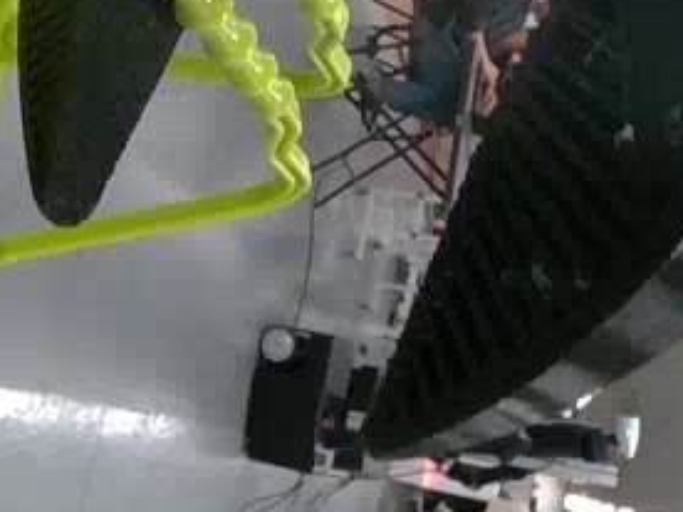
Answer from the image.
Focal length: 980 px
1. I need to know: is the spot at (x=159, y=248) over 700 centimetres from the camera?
Nope.
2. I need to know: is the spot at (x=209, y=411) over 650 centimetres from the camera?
Nope.
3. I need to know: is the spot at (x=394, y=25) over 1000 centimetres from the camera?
Nope.
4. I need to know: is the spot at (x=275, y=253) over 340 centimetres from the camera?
Yep.
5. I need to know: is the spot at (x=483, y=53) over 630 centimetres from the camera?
Nope.
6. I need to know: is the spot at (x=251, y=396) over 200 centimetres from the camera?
Yep.
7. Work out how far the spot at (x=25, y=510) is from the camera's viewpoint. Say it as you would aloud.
Two hundred forty-three centimetres.
